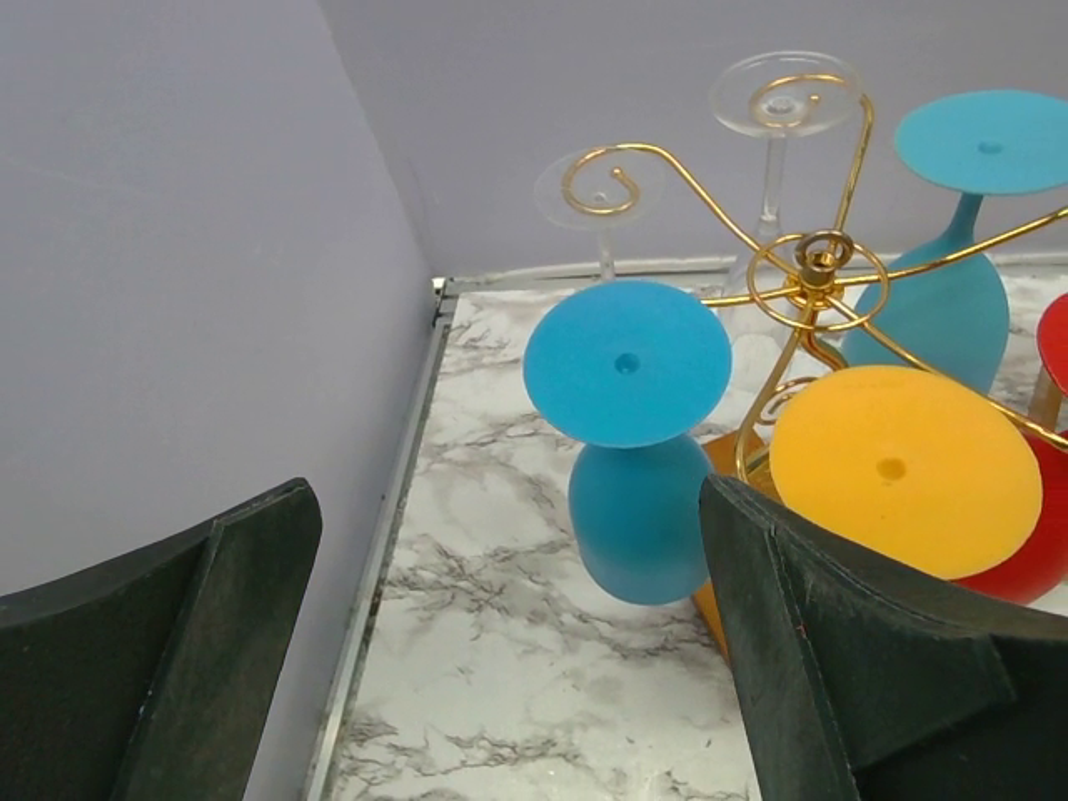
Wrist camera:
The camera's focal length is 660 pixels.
- the disc at 628,359 width across (inches): 3
- the disc at 628,359 camera depth (inches): 10
